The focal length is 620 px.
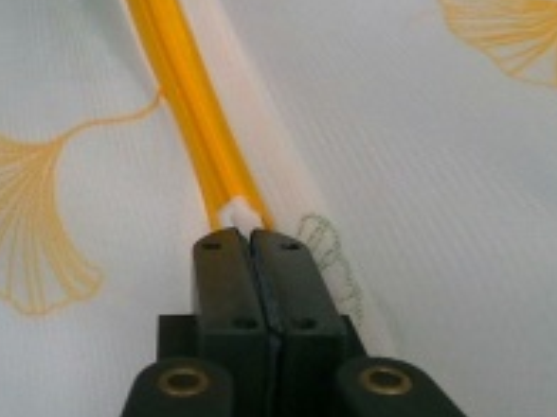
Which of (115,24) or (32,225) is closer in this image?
(32,225)

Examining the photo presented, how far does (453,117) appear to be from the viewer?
14.6 cm

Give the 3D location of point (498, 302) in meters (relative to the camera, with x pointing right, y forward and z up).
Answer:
(0.036, 0.107, -0.016)

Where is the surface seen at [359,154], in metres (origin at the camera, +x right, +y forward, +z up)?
(0.015, 0.125, 0.010)

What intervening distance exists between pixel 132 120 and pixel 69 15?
0.133 feet

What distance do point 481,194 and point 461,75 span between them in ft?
0.126

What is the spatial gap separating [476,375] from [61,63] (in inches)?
4.59

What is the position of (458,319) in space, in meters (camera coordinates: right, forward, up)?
(0.029, 0.106, -0.018)

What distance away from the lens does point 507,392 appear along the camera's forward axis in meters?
0.102

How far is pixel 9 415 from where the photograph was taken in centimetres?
9.4

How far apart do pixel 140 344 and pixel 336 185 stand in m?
0.048

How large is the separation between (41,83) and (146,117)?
0.029 meters

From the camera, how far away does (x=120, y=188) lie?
0.121 meters

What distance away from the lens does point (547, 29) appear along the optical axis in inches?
6.11

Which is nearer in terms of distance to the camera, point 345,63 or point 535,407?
point 535,407

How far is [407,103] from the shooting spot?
0.141 meters

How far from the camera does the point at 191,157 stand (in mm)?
133

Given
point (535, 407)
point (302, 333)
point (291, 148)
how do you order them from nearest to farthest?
point (302, 333) → point (535, 407) → point (291, 148)

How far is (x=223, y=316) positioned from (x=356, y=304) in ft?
0.133

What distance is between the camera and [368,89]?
13.9cm

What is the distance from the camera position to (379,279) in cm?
10.9

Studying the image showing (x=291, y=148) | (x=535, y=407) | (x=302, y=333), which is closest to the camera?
(x=302, y=333)

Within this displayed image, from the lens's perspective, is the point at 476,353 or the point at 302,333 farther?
the point at 476,353
